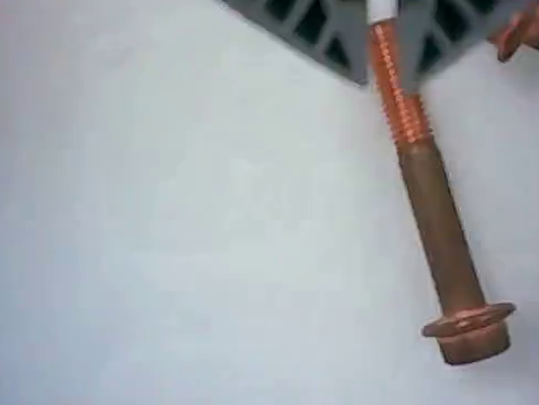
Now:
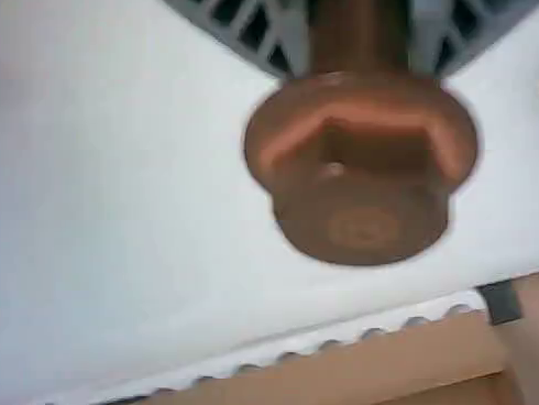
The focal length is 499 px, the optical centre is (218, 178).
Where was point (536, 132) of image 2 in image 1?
out of view
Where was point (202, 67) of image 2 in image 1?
out of view
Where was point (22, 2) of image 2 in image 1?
out of view
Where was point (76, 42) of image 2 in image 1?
out of view
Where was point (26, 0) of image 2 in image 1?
out of view
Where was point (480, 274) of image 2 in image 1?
out of view
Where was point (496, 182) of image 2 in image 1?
out of view
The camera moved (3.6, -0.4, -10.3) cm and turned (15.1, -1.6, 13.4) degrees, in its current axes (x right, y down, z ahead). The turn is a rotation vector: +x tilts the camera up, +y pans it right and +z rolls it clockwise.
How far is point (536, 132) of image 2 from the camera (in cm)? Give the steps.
Same point in image 1: out of view, so can't triangulate
Estimated depth ≈ 34.8 cm
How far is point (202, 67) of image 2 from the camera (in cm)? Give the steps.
Same point in image 1: out of view, so can't triangulate
Estimated depth ≈ 35.7 cm
